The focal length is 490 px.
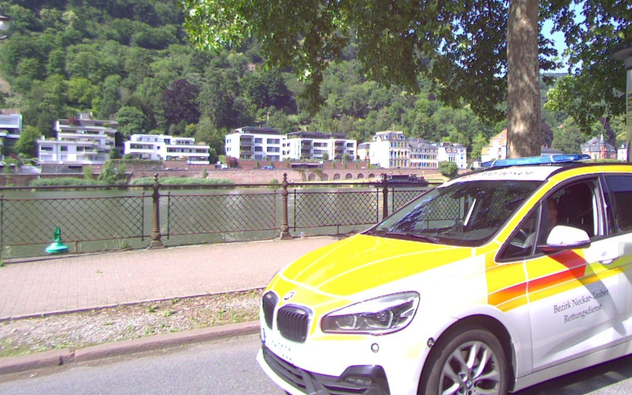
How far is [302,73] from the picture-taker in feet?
31.6

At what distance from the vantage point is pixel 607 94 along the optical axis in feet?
59.8

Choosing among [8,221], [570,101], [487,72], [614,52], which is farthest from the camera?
[570,101]

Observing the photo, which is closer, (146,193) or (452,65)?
(146,193)

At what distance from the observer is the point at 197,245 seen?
9.05 metres

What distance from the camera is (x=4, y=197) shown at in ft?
26.7

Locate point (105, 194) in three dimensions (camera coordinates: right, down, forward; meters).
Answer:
(-3.65, -0.06, 8.85)

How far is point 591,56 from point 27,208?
17.7 meters

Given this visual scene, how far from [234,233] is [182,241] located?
3.97ft

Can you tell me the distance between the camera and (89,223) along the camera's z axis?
849cm

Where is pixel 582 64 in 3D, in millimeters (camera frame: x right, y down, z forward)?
(11745, -5621, 20424)

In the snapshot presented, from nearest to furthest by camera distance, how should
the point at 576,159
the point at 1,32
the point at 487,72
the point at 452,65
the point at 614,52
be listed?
the point at 576,159
the point at 1,32
the point at 614,52
the point at 487,72
the point at 452,65

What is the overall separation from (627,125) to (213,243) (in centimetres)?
941

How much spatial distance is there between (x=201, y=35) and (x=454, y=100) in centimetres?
1199

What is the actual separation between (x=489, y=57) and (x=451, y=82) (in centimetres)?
214

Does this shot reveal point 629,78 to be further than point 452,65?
No

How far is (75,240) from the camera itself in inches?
362

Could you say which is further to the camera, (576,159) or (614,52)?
(614,52)

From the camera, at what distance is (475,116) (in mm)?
16430

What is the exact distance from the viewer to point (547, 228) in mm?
3249

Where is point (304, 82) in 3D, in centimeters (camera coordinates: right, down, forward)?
(-23, -232, 1014)

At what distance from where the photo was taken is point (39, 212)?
27.5ft

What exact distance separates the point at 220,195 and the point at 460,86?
1125cm
